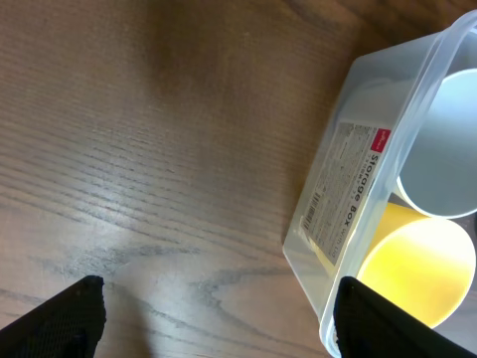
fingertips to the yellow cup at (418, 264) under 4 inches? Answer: No.
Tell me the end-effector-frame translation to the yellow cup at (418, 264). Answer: Right: 5.1 inches, down: 2.6 inches and forward: 3.5 inches.
